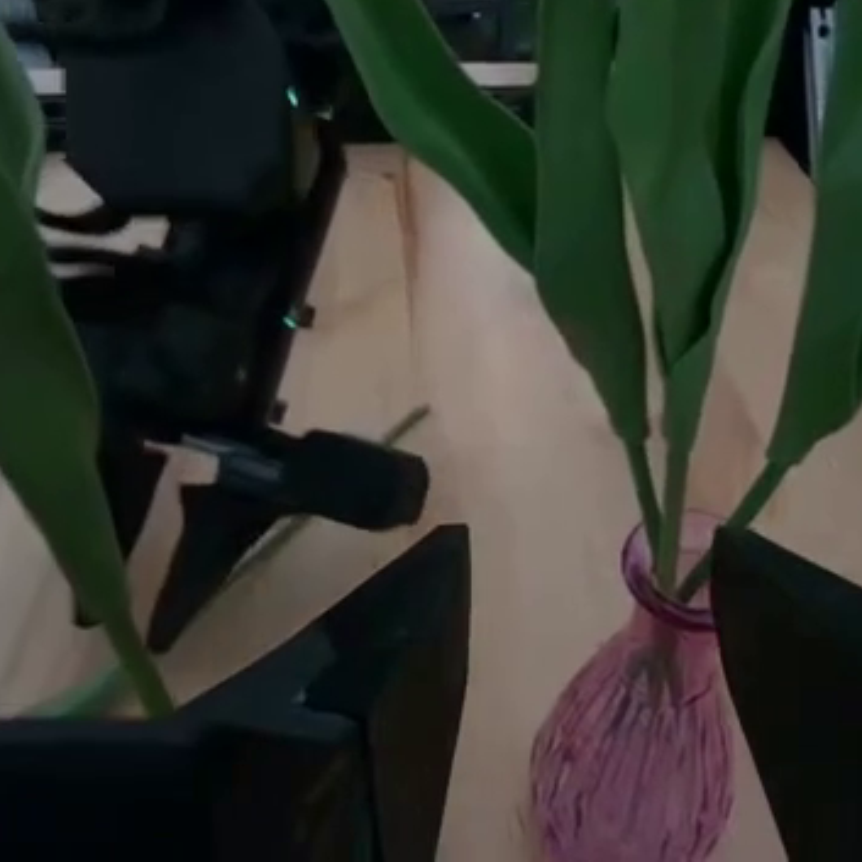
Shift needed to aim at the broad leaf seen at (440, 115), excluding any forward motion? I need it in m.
left 0.024 m, then up 0.059 m
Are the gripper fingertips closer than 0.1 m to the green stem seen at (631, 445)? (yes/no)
yes
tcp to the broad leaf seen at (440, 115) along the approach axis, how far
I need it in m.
0.038 m
